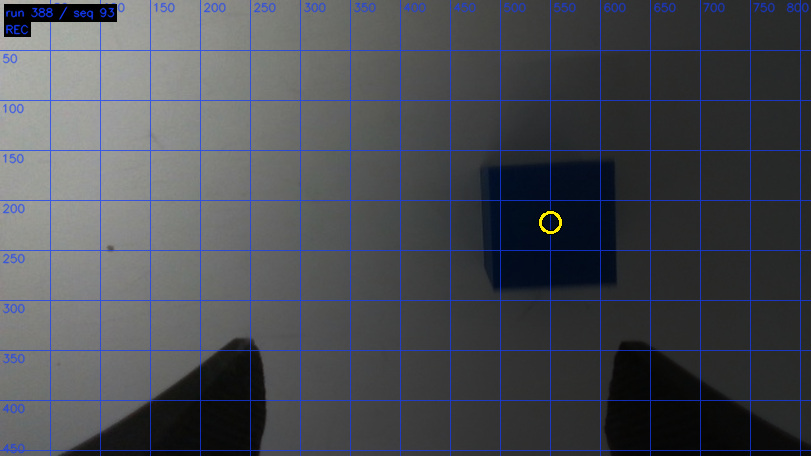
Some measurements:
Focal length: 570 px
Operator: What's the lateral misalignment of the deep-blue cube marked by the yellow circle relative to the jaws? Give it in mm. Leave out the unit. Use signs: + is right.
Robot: +52
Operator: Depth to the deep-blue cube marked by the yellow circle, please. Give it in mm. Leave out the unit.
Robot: 230
